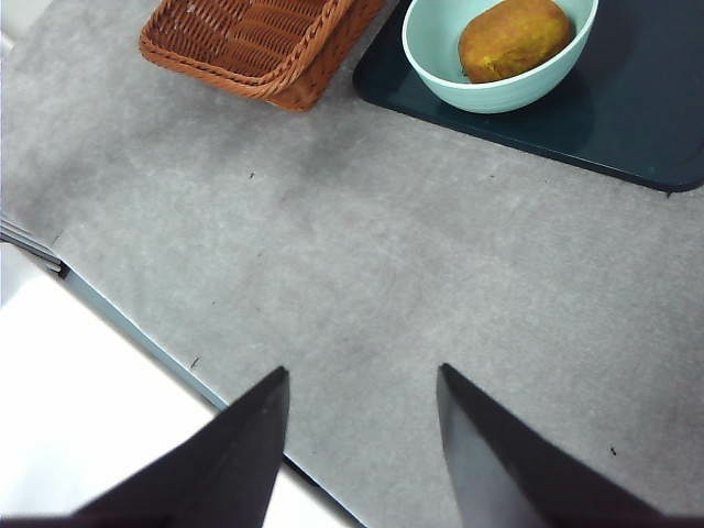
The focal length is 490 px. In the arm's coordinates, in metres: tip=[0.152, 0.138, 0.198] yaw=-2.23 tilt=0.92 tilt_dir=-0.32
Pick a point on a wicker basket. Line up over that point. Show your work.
Wicker basket: pixel (277, 52)
Where the gripper would land: (490, 458)
Offset right in the image ≈ -0.148 m
Offset up in the image ≈ 0.347 m
Image right, in the arm's axes = (cos(yaw), sin(yaw)) = (cos(-2.23), sin(-2.23)) = (-0.612, -0.790)
Image up, in the arm's axes = (-sin(yaw), cos(yaw)) = (0.790, -0.612)
Move = offset right × image right + offset up × image up = -0.148 × (-0.612, -0.790) + 0.347 × (0.790, -0.612) = (0.365, -0.095) m
New position = tip + move = (0.152, 0.138) + (0.365, -0.095) = (0.517, 0.043) m
Length of the move = √(0.365² + (-0.095)²) = 0.377 m
Lined up already (within 0.02 m)? 0.377 ≥ 0.02, so no
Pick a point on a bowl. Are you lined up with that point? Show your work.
Bowl: pixel (433, 22)
Where the gripper would land: (490, 458)
Offset right in the image ≈ 0.000 m
Offset up in the image ≈ 0.282 m
Image right, in the arm's axes = (cos(yaw), sin(yaw)) = (cos(-2.23), sin(-2.23)) = (-0.612, -0.790)
Image up, in the arm's axes = (-sin(yaw), cos(yaw)) = (0.790, -0.612)
Move = offset right × image right + offset up × image up = 0.000 × (-0.612, -0.790) + 0.282 × (0.790, -0.612) = (0.223, -0.173) m
New position = tip + move = (0.152, 0.138) + (0.223, -0.173) = (0.375, -0.035) m
Length of the move = √(0.223² + (-0.173)²) = 0.282 m
Lined up (within 0.02 m)? 0.282 ≥ 0.02, so no
